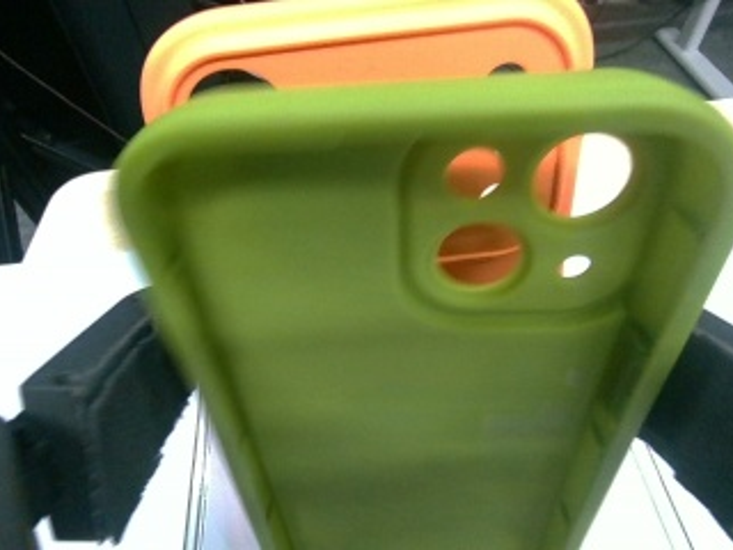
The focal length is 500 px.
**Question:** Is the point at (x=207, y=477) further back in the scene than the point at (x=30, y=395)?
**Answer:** Yes.

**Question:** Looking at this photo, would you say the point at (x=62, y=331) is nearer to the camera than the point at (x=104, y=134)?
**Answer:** Yes.

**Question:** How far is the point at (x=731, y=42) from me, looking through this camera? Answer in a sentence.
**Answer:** The point at (x=731, y=42) is at a depth of 1545 millimeters.

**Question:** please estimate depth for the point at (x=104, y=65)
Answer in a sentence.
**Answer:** The scene depth at the point at (x=104, y=65) is 1004 millimeters.

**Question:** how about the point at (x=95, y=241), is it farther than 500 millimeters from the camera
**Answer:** No.

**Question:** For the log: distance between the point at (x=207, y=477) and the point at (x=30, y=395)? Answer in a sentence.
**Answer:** Measured in 3D, the distance from the point at (x=207, y=477) to the point at (x=30, y=395) is 135 millimeters.

